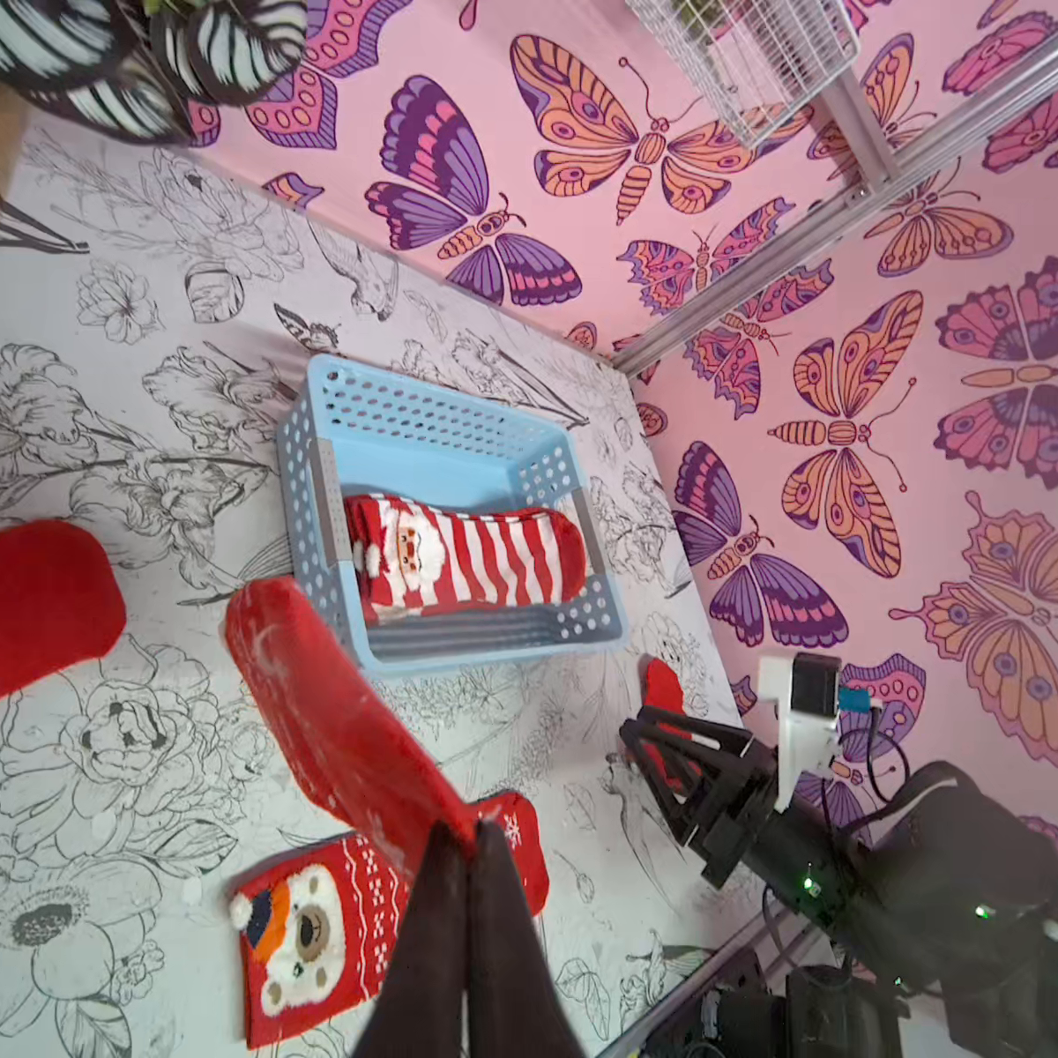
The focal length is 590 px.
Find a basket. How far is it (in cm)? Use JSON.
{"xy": [377, 431], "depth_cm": 49.6}
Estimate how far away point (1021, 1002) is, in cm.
29.9
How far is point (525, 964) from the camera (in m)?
0.07
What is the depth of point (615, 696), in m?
0.61
